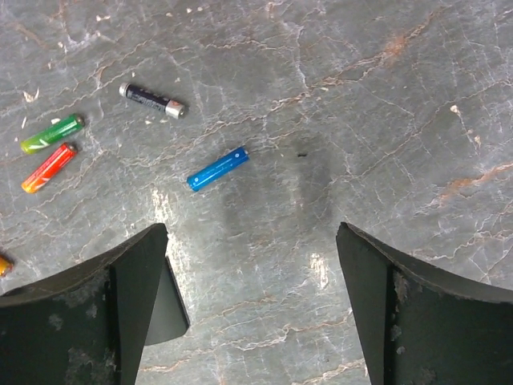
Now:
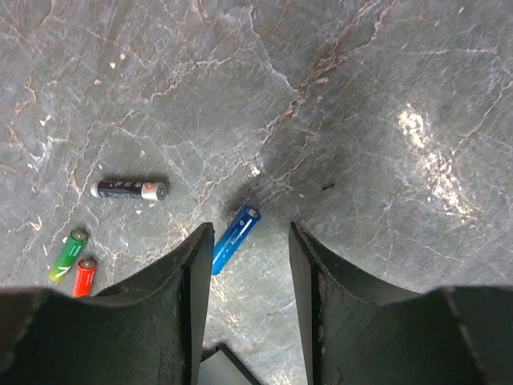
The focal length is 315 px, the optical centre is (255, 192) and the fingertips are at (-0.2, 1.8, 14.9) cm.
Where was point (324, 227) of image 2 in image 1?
[287, 182]
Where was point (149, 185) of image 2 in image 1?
[175, 103]
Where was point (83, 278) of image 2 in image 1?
[61, 159]
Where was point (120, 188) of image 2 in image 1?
[149, 95]
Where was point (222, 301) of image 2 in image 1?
[183, 219]
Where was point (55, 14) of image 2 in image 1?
out of view
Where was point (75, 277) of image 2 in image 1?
[52, 155]
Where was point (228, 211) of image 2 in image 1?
[224, 148]
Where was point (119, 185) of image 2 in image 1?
[148, 93]
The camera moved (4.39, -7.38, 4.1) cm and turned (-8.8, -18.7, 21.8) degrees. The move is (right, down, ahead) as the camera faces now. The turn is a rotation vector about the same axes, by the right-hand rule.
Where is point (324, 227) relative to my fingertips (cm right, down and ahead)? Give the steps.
Match in image 1: (287, 182)
Lens distortion: small
Without the rotation = (287, 182) rotated by (8.8, 18.7, -21.8) degrees = (381, 97)
Shift in y = 97 - 227 = -130 px
Pixels from centre = 97 - 192 = -95 px
Depth = (focal length * move down - pixels from centre * move ahead) / shift = (315 * (-7.38) - (-95) * 4.1) / (-130) = (-2324.7 - (-389.5)) / (-130) = -1935.2 / (-130) = 14.9 cm
Right of the camera = (x - centre x) * depth / focal length = (324 - 255) * 14.9 / 315 = 3.3 cm
Down from the camera = (y - centre y) * depth / focal length = (227 - 192) * 14.9 / 315 = 1.7 cm
From the fingertips = (right, down, depth) - fingertips = (3.3, 1.7, 14.9) - (-0.2, 1.8, 14.9) = (3.5, -0.1, 0.0) cm
Between the fingers? maybe
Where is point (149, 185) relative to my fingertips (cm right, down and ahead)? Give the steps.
Match in image 1: (175, 103)
Lens distortion: small
Without the rotation = (175, 103) rotated by (8.8, 18.7, -21.8) degrees = (239, 72)
Shift in y = 72 - 185 = -113 px
Pixels from centre = 72 - 192 = -120 px
Depth = (focal length * move down - pixels from centre * move ahead) / shift = (315 * (-7.38) - (-120) * 4.1) / (-113) = (-2324.7 - (-492)) / (-113) = -1832.7 / (-113) = 16.2 cm
Right of the camera = (x - centre x) * depth / focal length = (149 - 255) * 16.2 / 315 = -5.5 cm
Down from the camera = (y - centre y) * depth / focal length = (185 - 192) * 16.2 / 315 = -0.4 cm
From the fingertips = (right, down, depth) - fingertips = (-5.5, -0.4, 16.2) - (-0.2, 1.8, 14.9) = (-5.3, -2.2, 1.3) cm
Between the fingers? no
